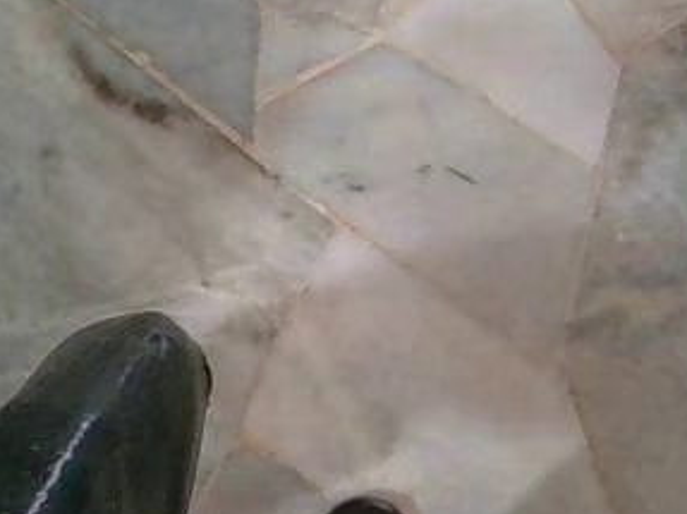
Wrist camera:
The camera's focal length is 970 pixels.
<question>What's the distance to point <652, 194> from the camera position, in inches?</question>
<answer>The distance between the lens and point <652, 194> is 26.2 inches.</answer>
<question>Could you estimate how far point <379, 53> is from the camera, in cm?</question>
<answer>Point <379, 53> is at a depth of 68.2 centimeters.</answer>
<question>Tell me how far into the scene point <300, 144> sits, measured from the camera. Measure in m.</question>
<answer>Seen from the camera, point <300, 144> lies at a depth of 0.674 meters.</answer>
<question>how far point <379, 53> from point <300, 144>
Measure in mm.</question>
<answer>The Euclidean distance from point <379, 53> to point <300, 144> measures 84 millimeters.</answer>
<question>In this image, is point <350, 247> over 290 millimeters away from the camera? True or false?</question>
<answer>True</answer>
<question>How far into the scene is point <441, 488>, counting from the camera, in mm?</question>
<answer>The distance between the lens and point <441, 488> is 642 millimeters.</answer>
